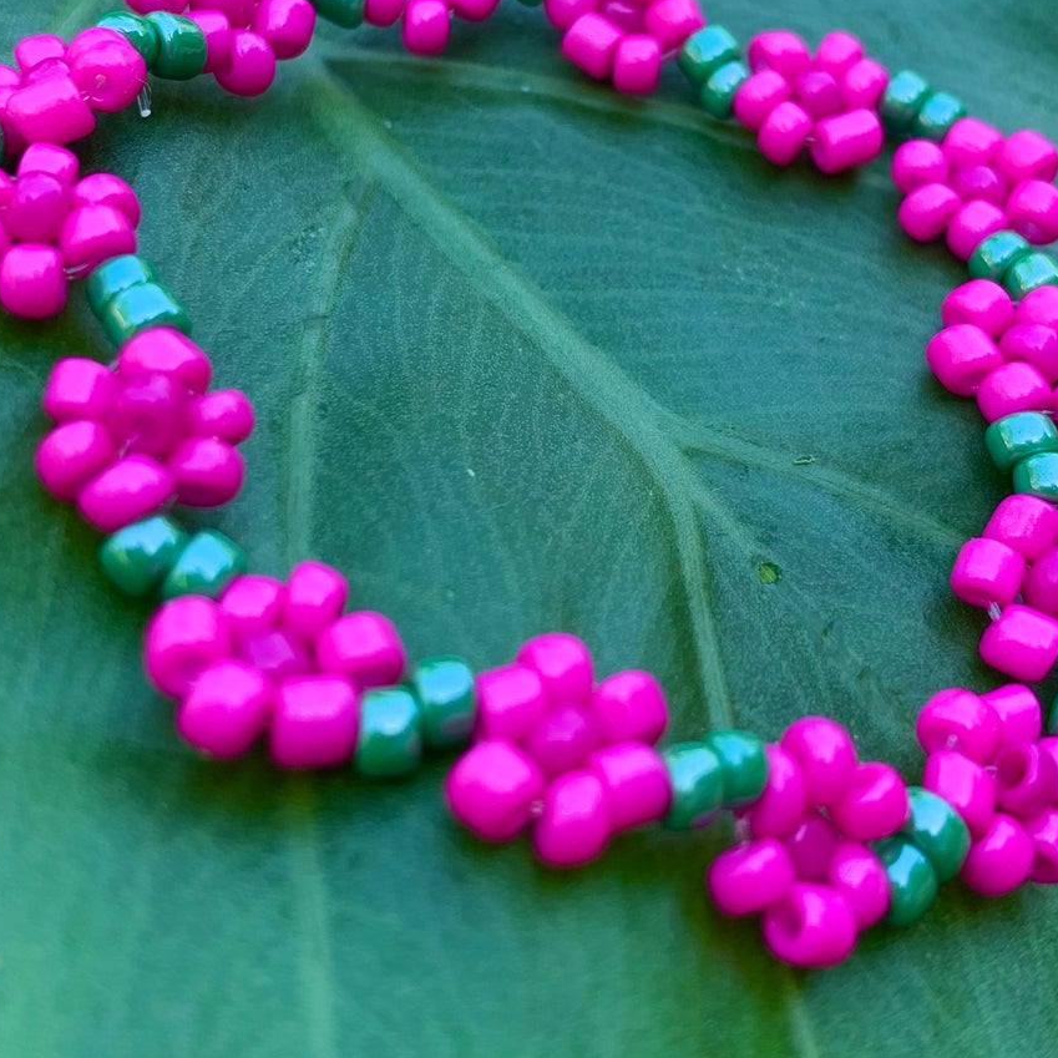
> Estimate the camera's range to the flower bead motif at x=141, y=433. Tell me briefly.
About 13.0 cm from the camera.
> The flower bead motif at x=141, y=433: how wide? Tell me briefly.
Close to 1.0 cm.
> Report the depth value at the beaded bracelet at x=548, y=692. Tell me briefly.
About 12.8 cm from the camera.
